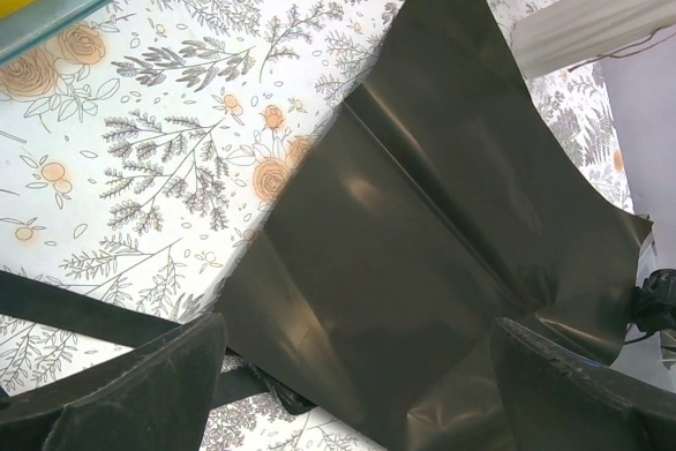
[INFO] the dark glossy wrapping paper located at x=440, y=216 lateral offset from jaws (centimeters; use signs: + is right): 9.0
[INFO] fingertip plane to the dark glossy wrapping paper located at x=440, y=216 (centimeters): 29.3
